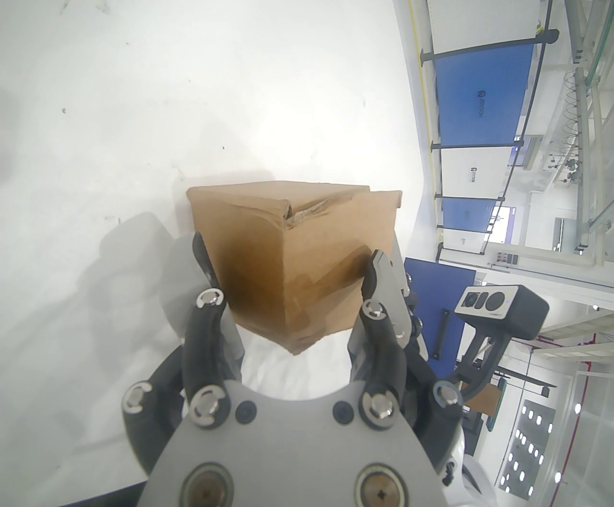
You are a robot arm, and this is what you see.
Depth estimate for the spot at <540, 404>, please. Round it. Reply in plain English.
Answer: 3.79m.
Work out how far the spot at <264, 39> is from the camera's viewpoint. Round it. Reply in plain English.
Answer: Around 0.16m.
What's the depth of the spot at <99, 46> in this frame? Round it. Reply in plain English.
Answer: Roughly 0.09m from the viewpoint.
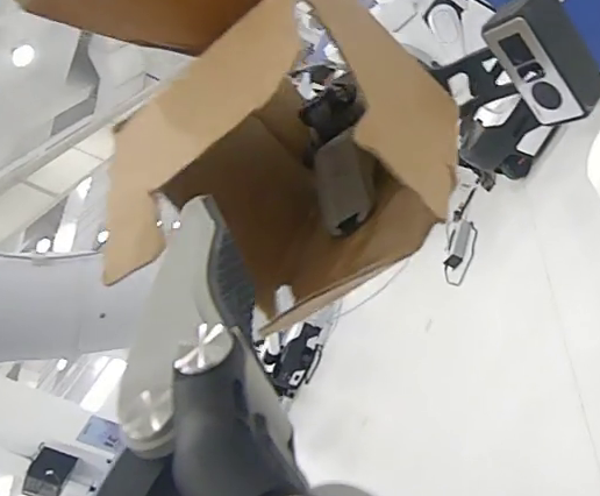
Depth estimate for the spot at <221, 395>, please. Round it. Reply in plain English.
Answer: 0.09m.
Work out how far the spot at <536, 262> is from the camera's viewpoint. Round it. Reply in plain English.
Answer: Around 2.14m.
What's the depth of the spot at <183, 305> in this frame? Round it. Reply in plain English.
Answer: Roughly 0.11m from the viewpoint.
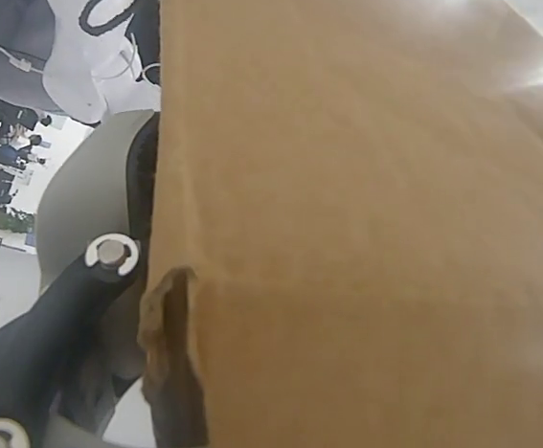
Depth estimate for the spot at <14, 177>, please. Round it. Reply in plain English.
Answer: 5.08m.
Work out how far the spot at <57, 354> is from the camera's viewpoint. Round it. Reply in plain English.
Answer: Around 0.07m.
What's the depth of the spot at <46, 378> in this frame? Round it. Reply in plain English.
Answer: Roughly 0.07m from the viewpoint.
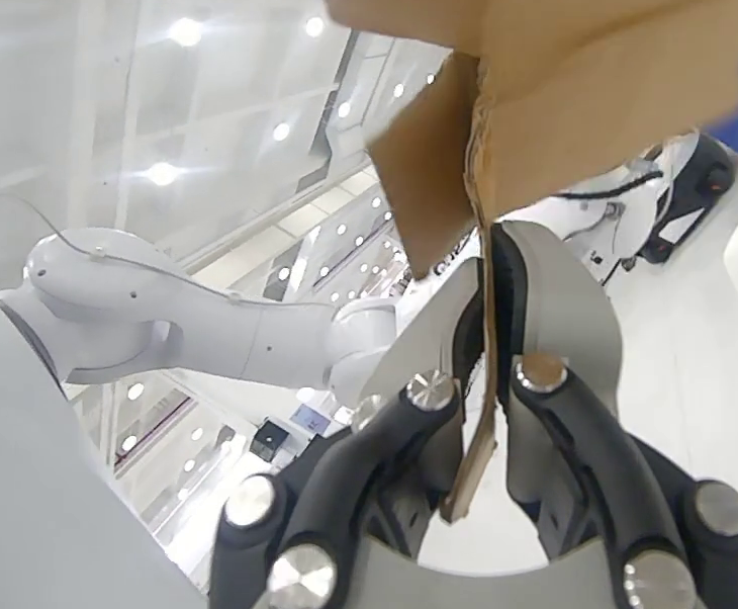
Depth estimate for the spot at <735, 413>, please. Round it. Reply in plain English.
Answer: 1.32m.
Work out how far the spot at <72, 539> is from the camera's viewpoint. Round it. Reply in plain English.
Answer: Around 0.33m.
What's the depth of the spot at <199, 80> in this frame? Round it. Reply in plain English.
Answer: Roughly 5.07m from the viewpoint.
